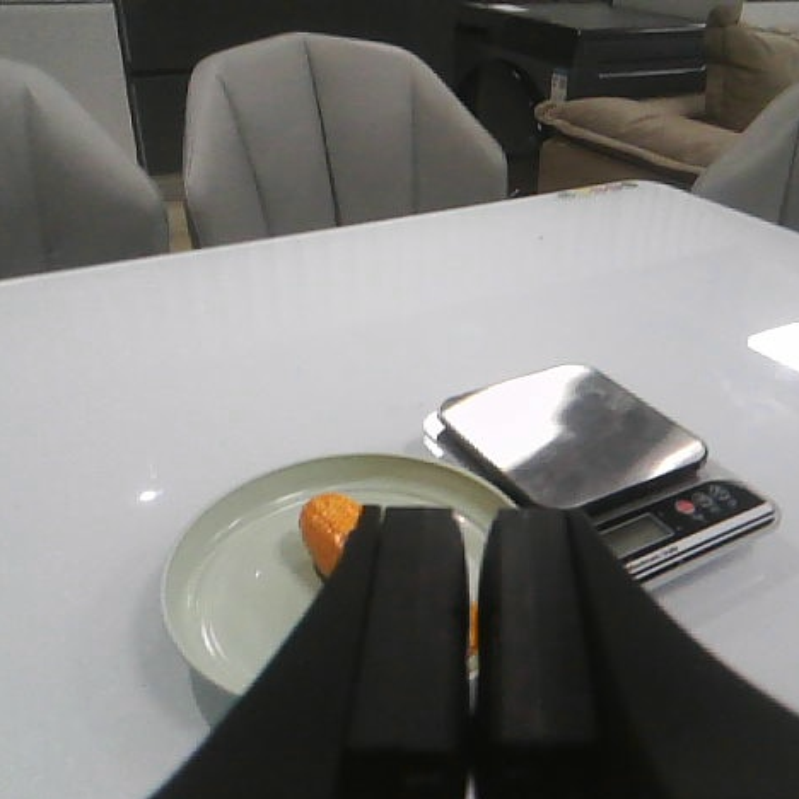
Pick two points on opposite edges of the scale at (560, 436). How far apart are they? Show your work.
Physical size ≈ 19.4 cm
Opposite edges: (485, 388), (725, 547)
Size in the image = √((725 - 485)² + (547 - 388)²) = 288 px
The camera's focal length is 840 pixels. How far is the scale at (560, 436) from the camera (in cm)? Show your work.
Distance = focal length · physical size / size in the image = 840 · 19.4 / 288 = 56.6 cm
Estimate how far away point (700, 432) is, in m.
0.624
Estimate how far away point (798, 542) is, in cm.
51.9
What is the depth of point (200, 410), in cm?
62.7
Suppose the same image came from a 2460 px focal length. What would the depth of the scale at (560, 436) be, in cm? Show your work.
Distance = focal length · physical size / size in the image = 2460 · 19.4 / 288 = 165.7 cm
